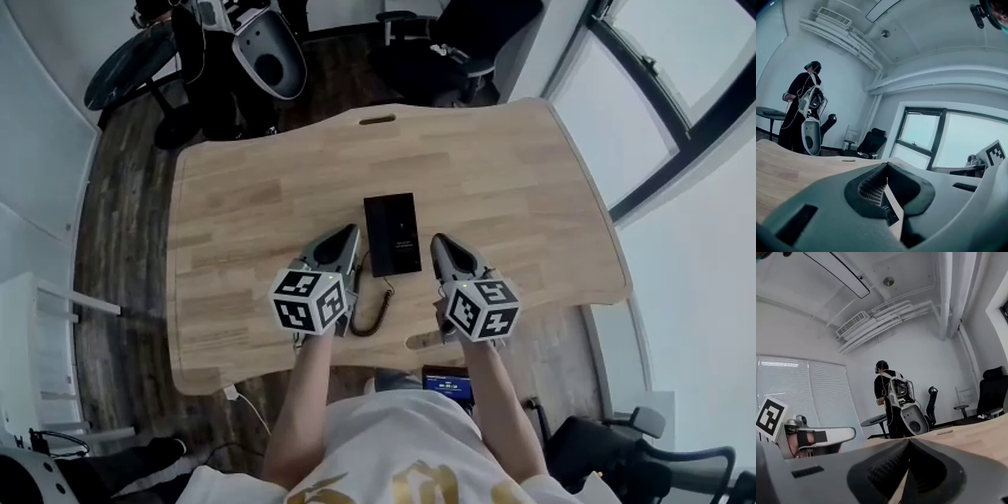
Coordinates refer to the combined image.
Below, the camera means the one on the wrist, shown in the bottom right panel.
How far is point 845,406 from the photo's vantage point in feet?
8.613

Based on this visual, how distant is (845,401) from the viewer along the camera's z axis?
8.874 ft

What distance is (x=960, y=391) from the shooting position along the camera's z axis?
1.656 metres

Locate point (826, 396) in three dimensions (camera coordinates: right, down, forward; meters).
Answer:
(-1.338, 0.415, 2.309)

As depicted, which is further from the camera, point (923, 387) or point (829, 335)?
point (829, 335)

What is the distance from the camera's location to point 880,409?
8.666 ft

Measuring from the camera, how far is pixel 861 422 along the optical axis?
2.801 m

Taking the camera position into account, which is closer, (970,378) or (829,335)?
(970,378)

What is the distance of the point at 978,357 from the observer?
4.183ft

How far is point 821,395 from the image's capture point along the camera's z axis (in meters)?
2.200

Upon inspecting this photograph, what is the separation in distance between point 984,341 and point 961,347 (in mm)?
782

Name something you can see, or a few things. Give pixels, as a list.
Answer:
- person (885, 396)

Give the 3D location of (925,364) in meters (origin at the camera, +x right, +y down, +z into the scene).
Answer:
(1.003, -0.327, 2.156)

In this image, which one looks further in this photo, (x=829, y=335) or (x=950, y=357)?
(x=829, y=335)

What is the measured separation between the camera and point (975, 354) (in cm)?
132.0

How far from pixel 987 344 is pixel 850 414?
3399 mm

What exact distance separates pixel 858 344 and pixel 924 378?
6.706ft

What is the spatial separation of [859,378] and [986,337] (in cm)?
316.0
